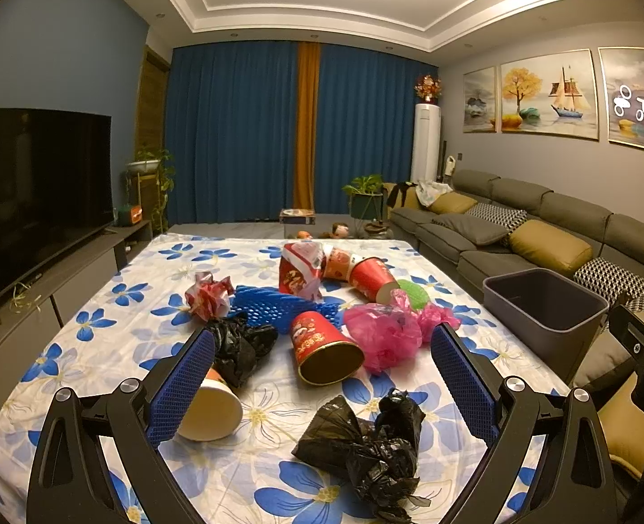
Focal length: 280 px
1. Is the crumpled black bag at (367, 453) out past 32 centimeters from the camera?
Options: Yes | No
No
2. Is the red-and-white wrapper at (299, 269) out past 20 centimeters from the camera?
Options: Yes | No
Yes
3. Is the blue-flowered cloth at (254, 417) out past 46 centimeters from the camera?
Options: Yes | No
No
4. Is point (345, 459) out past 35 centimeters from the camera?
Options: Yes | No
No
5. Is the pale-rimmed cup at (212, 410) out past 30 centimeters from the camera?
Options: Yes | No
No
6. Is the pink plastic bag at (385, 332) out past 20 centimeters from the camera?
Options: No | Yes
Yes
